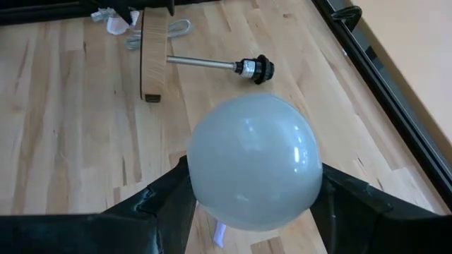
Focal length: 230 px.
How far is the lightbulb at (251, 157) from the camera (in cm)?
9.1
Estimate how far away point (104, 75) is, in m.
0.42
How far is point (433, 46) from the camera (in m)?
0.54
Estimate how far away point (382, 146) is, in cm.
39.5
